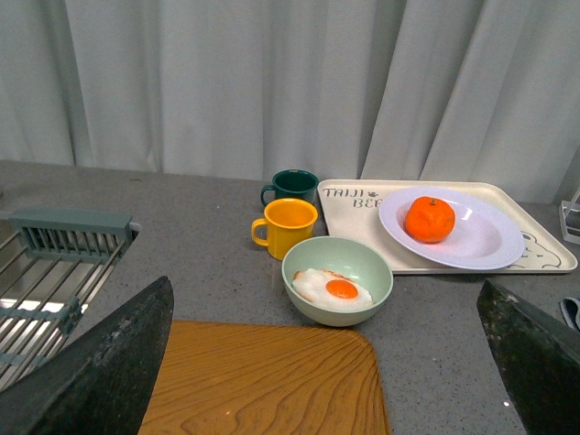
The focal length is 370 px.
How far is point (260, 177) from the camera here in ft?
2.50

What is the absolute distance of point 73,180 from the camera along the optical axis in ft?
2.41

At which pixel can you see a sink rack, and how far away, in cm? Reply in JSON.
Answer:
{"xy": [51, 263], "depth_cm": 61.0}

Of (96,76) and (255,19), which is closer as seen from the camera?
(255,19)

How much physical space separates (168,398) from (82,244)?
398mm

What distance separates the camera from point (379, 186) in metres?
0.75

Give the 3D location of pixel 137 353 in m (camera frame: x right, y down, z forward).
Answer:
(-0.033, 0.030, 0.079)

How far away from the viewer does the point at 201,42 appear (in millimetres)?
628

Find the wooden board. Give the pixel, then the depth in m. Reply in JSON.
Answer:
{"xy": [261, 383], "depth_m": 0.365}

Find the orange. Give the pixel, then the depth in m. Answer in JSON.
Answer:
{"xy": [429, 219], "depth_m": 0.568}

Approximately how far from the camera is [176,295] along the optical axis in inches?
18.75

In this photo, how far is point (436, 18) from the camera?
1.922 feet

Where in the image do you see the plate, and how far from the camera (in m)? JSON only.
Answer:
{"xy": [491, 242], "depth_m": 0.606}

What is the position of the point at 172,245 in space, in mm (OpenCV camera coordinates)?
(-183, 45, 568)

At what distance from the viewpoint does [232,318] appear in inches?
17.60

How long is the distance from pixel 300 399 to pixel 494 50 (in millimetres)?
617

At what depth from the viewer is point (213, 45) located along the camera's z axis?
629 millimetres

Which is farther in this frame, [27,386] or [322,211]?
[322,211]

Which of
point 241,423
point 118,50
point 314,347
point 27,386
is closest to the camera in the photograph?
point 27,386

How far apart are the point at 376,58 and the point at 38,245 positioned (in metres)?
0.68

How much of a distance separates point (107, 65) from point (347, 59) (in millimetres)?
426
